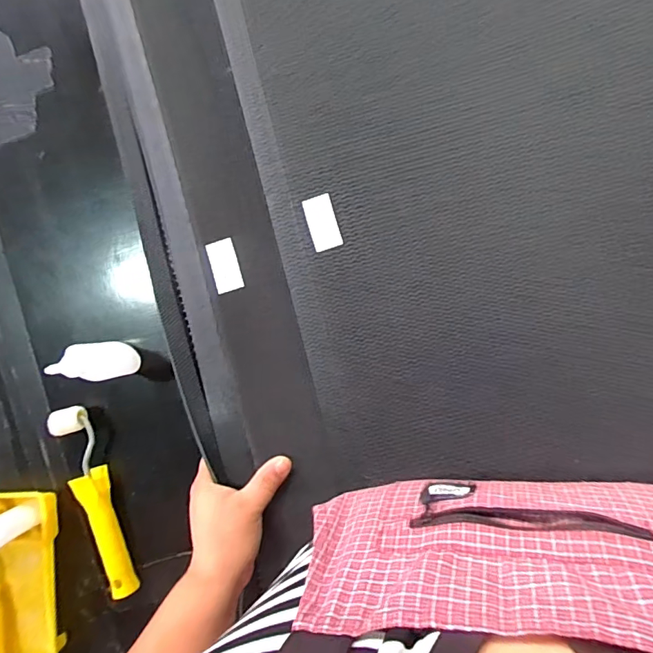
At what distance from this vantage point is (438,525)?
11.97 inches

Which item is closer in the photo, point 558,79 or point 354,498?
point 354,498

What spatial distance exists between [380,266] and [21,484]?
0.47m

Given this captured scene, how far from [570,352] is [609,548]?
21.0 cm

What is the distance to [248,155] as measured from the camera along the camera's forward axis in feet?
1.53

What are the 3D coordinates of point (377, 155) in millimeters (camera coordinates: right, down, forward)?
(48, -160, 452)

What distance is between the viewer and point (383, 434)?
45.9 cm

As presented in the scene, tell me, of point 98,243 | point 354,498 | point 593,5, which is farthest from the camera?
point 98,243

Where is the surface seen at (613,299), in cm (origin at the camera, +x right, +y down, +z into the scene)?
(25.7, -2.4, 43.3)

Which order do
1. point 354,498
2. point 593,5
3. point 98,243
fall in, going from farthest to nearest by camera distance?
point 98,243 > point 593,5 > point 354,498

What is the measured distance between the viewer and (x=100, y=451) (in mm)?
525

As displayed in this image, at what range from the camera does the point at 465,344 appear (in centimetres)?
45.0

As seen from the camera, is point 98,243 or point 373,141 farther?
point 98,243

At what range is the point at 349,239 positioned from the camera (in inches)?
17.96

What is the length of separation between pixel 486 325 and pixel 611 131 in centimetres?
20.2

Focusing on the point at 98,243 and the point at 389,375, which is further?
the point at 98,243

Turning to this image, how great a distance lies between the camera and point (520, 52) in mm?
443

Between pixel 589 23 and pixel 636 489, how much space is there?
1.284 ft

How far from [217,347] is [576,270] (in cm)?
34.2

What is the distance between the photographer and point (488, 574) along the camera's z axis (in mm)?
268

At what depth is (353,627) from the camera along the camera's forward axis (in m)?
0.25

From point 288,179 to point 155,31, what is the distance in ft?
0.67

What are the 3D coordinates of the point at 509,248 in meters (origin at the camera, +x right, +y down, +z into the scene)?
(0.168, -0.071, 0.444)
